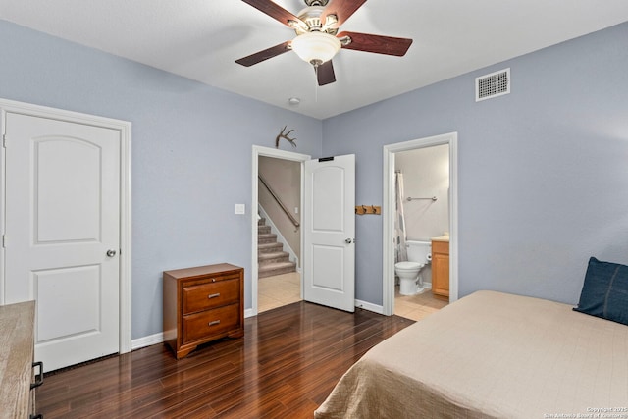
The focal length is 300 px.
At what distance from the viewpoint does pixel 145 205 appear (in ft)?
9.29

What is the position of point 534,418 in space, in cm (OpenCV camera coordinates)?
(76, 72, 104)

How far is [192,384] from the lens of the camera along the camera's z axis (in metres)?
2.21

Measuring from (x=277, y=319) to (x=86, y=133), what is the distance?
2.61 m

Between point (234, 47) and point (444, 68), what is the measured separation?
1930mm

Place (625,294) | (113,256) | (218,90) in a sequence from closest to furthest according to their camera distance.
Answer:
(625,294), (113,256), (218,90)

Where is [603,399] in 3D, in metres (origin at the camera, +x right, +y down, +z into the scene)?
(1.09, 0.71, 1.13)

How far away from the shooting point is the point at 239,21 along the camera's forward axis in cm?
214

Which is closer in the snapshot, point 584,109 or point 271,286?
point 584,109

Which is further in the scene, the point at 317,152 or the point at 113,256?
the point at 317,152

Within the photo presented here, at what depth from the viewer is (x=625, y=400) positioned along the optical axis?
1.12 meters

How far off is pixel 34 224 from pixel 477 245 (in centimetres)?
375

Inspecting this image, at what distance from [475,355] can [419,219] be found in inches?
148

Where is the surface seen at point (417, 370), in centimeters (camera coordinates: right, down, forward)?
(47, 73, 136)

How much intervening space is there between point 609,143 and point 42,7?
409cm

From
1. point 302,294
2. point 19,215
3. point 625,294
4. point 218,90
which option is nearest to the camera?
point 625,294

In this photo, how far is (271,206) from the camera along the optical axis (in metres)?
7.00

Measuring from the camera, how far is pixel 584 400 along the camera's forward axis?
3.68 ft

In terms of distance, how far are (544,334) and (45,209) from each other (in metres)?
3.54

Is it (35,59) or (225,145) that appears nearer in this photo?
(35,59)

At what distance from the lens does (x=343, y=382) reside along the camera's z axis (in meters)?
1.57

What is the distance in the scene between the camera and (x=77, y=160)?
2465mm

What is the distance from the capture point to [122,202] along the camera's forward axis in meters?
2.68
